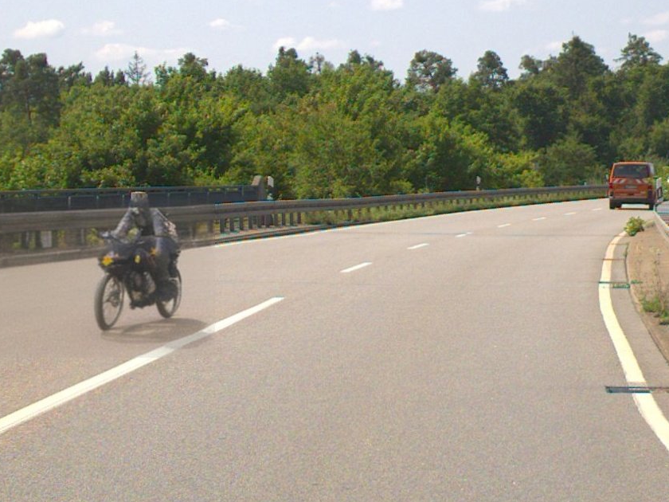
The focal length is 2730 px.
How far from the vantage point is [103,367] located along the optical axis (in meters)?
20.1

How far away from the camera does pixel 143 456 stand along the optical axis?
14.2 meters

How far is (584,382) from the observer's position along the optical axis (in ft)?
62.9

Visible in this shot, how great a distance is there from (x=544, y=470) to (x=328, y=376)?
231 inches

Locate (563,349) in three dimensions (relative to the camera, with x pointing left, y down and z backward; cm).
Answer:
(-189, 81, -2247)

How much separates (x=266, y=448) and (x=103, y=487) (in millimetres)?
2027

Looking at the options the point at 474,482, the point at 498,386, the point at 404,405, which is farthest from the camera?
the point at 498,386

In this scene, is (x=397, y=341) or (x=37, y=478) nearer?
(x=37, y=478)

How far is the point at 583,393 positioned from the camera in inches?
726

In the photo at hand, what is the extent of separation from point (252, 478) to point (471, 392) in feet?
17.4

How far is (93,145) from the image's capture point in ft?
245

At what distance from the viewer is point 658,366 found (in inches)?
804

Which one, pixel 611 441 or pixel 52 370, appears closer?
pixel 611 441

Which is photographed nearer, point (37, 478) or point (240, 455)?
point (37, 478)

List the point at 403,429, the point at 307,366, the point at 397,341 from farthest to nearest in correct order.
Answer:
the point at 397,341, the point at 307,366, the point at 403,429

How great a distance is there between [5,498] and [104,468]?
1382 millimetres

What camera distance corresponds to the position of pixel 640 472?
45.0 ft

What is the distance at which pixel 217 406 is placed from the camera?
675 inches

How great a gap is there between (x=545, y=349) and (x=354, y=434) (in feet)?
23.6

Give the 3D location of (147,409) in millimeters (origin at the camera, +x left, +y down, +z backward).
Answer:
(1157, 974, -17019)

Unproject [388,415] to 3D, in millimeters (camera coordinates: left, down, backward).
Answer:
(-332, 1000, -16718)

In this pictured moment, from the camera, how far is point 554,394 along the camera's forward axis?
18076 mm

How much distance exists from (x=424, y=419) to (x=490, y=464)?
2518 mm
